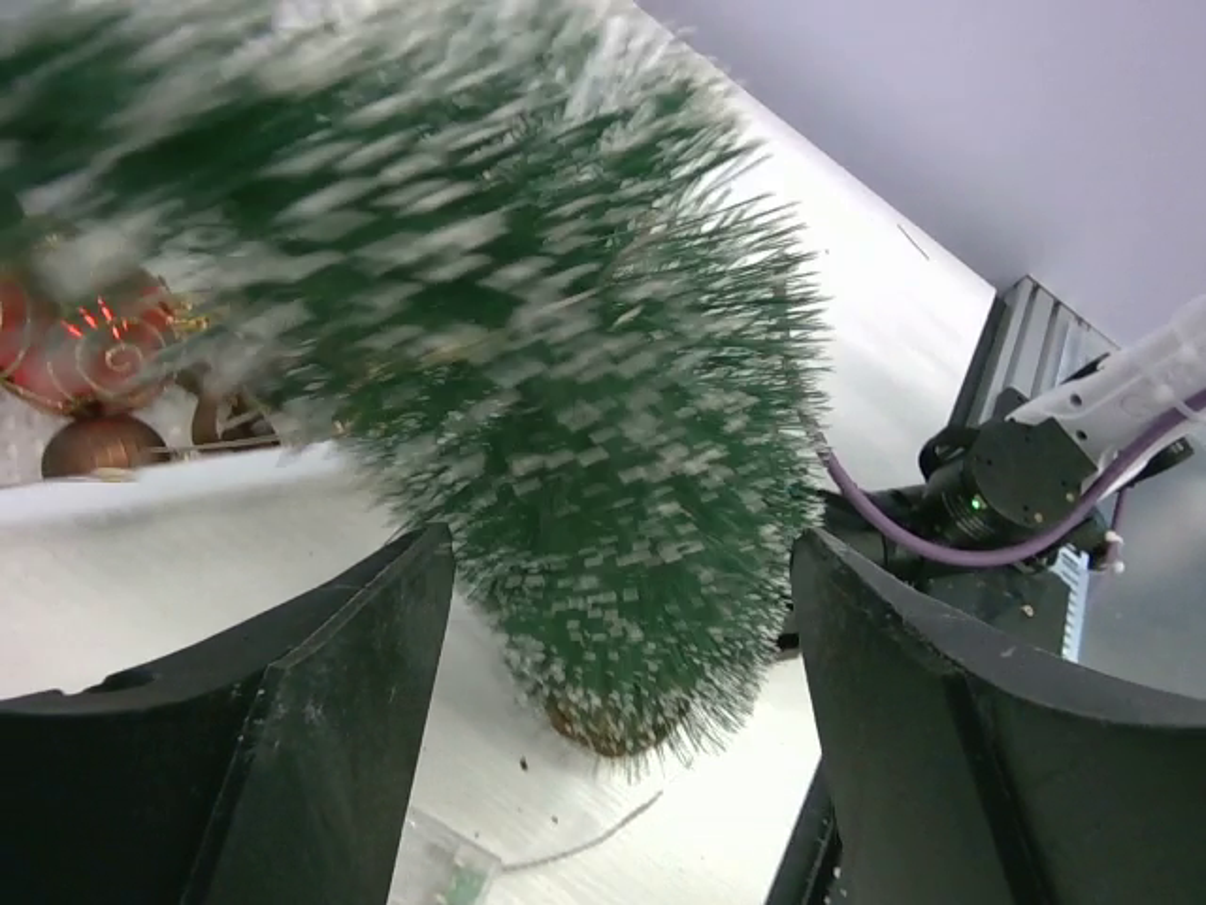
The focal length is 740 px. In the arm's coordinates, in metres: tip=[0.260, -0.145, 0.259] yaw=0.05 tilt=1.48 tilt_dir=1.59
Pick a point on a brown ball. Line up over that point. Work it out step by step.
Brown ball: pixel (115, 442)
Going straight down, the gripper lands at: (436, 776)
Offset right in the picture: about -0.163 m
Offset up in the picture: about 0.112 m
Picture right, in the arm's axes = (cos(yaw), sin(yaw)) = (cos(0.05), sin(0.05)) = (0.999, 0.050)
Picture up, in the arm's axes = (-sin(yaw), cos(yaw)) = (-0.050, 0.999)
Move = offset right * picture right + offset up * picture up = -0.163 * (0.999, 0.050) + 0.112 * (-0.050, 0.999) = (-0.168, 0.104) m
Target = tip + move = (0.260, -0.145) + (-0.168, 0.104) = (0.092, -0.041) m
Length of the move = sqrt((-0.168)^2 + 0.104^2) = 0.198 m
Lined up before the move (within 0.02 m)? 0.198 >= 0.02, so no
